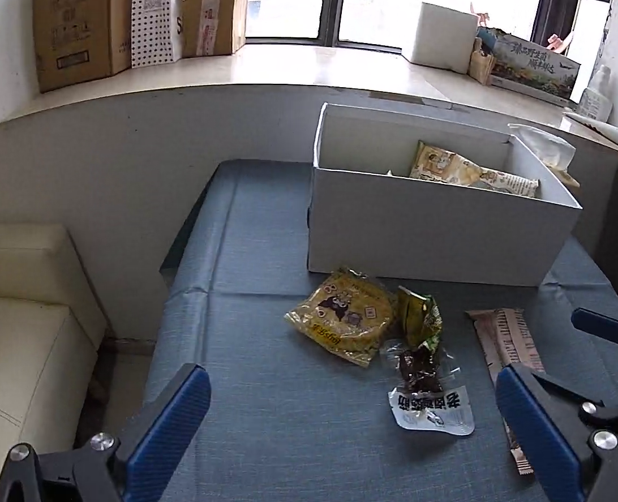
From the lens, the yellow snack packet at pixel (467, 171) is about 40.3 cm away.
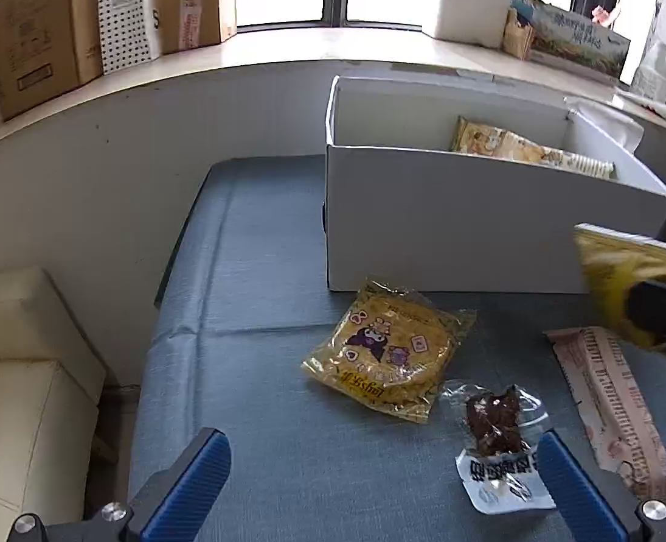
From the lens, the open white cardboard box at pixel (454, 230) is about 24.7 cm away.
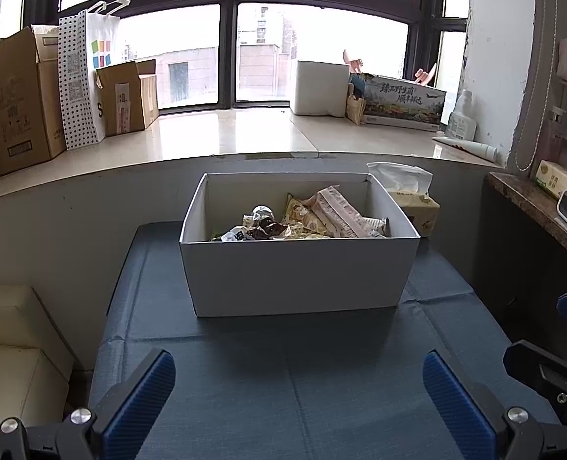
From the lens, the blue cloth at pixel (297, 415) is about 26.7 cm away.
